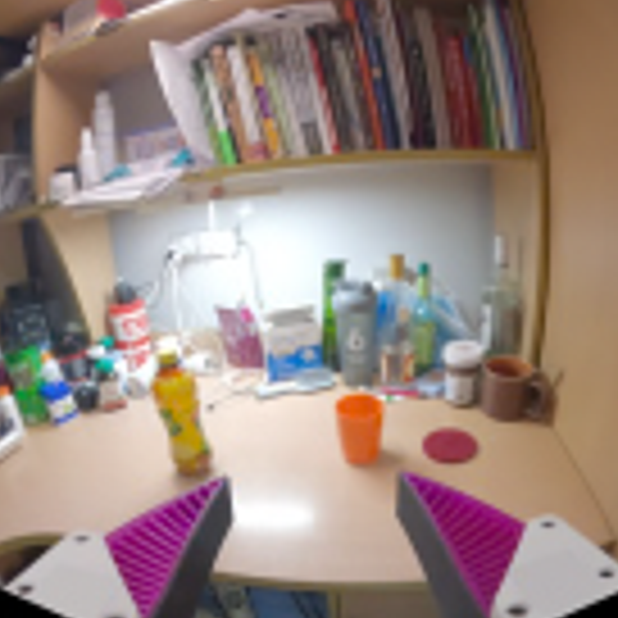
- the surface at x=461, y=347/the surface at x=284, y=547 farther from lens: surface at x=461, y=347
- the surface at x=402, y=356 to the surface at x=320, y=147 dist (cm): 44.0
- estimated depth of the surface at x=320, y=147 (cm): 70.4
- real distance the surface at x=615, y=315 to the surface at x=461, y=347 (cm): 33.3
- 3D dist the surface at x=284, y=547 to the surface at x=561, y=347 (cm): 55.3
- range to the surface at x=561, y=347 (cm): 59.3
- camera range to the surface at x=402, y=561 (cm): 39.0
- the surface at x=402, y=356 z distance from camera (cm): 78.4
